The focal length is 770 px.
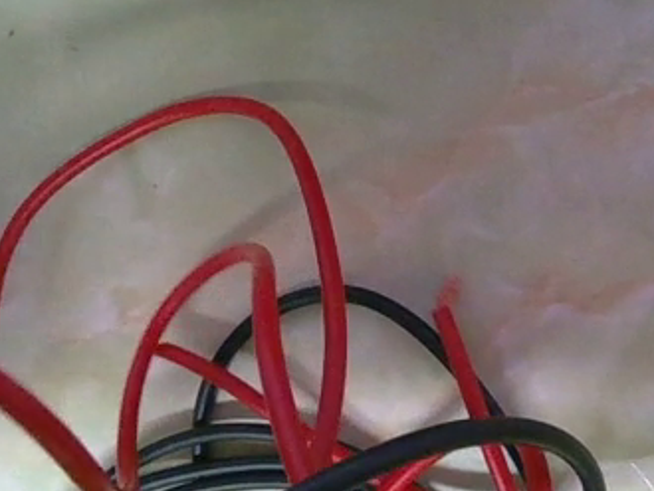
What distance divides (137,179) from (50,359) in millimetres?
42

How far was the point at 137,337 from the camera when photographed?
0.522 ft

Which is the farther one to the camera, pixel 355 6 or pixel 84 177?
pixel 84 177

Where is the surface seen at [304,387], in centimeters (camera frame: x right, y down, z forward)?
(-0.4, 2.6, 14.7)

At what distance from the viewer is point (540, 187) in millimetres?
129

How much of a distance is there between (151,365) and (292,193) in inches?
1.78

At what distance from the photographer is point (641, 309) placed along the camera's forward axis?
0.124 meters

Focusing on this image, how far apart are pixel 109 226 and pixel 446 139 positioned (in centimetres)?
7.0

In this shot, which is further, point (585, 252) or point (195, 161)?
point (195, 161)

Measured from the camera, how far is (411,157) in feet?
0.449

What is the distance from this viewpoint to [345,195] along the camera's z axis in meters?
0.142

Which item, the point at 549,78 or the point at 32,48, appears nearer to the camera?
the point at 549,78

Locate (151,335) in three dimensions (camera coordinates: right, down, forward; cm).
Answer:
(-3.4, 1.8, 15.8)

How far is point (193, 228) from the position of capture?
153 mm

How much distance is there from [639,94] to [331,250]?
6.0 cm

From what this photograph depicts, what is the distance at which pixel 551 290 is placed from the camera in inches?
5.08

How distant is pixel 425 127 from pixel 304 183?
25 mm

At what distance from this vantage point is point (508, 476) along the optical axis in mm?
131

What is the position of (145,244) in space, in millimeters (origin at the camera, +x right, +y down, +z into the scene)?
(-35, 0, 157)

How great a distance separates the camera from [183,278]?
0.155 meters

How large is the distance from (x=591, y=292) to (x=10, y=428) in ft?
0.400
